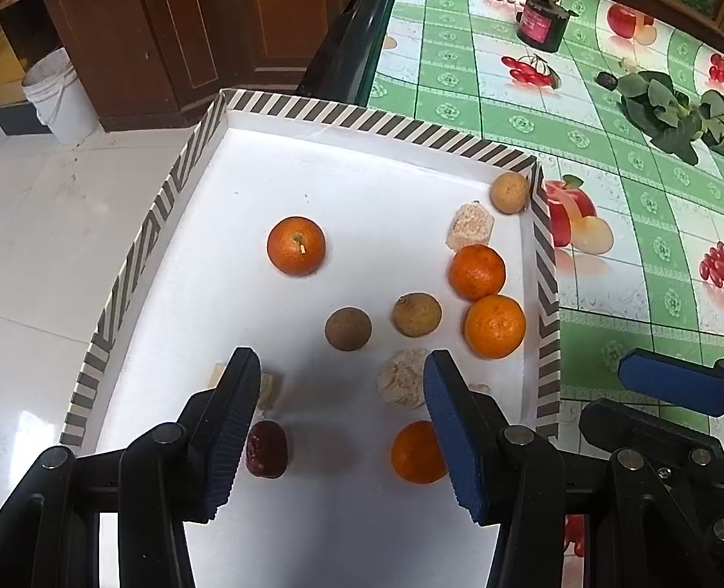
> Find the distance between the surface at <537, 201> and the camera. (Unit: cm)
23.9 centimetres
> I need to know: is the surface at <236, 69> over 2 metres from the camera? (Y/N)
N
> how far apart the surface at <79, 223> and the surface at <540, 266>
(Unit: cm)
143.6 centimetres
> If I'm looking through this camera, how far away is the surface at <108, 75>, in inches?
41.7 inches
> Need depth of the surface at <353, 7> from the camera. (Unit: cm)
40.7 centimetres
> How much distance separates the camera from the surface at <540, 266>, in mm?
221 millimetres
